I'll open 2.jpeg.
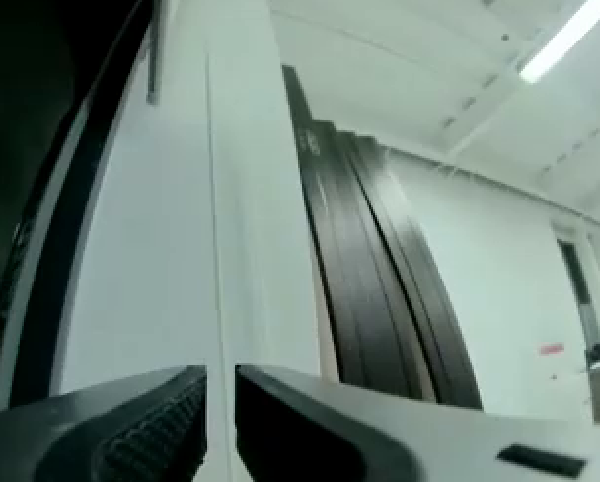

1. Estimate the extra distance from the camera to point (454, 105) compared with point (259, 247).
1864mm farther.
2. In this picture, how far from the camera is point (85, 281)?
225mm or so.
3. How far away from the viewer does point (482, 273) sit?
I'd say 2362mm.
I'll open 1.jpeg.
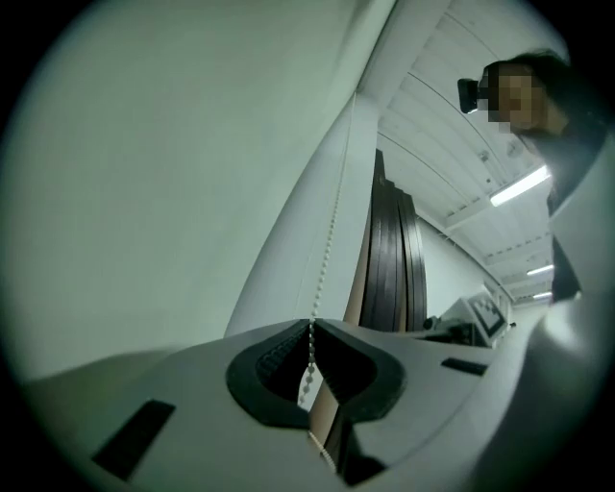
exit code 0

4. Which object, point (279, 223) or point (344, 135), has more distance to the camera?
The more distant is point (344, 135).
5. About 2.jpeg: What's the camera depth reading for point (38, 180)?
Point (38, 180) sits about 174mm away.
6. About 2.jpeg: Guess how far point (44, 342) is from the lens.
Approximately 167mm.
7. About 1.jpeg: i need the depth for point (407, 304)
I'd say 497mm.
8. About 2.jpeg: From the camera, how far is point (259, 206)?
About 347mm from the camera.
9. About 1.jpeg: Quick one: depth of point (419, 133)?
Maybe 1056mm.
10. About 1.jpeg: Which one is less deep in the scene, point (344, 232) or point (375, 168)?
Closer: point (344, 232)
